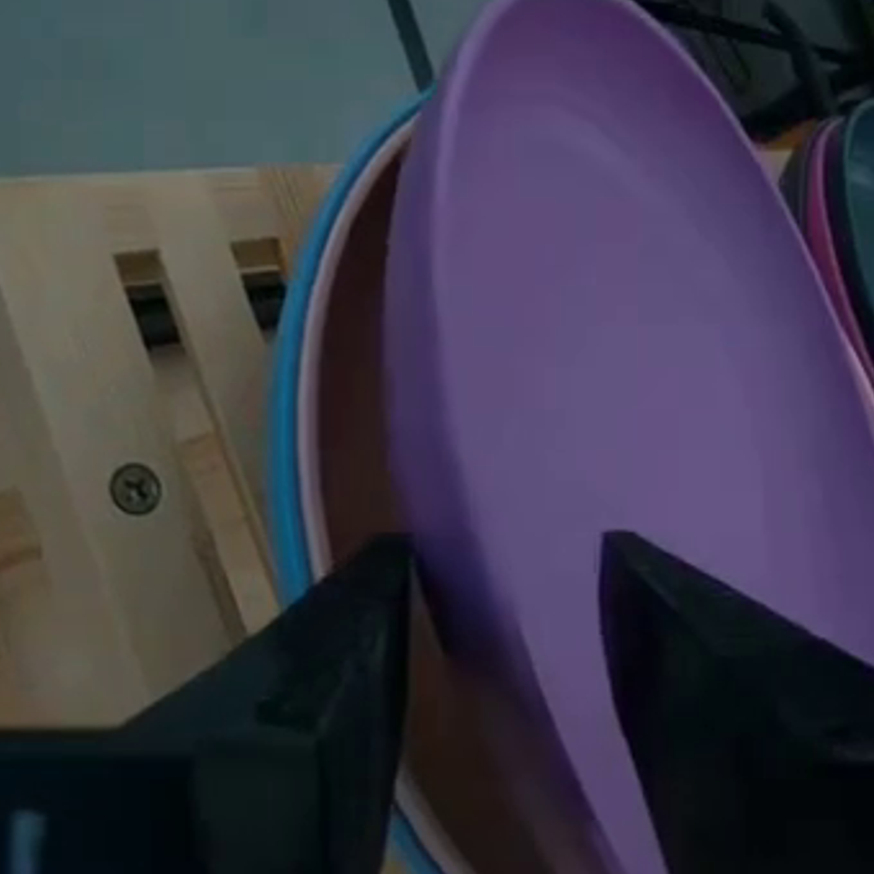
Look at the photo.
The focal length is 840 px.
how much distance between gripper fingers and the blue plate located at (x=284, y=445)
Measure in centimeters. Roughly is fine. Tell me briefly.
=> Looks like 4 centimeters.
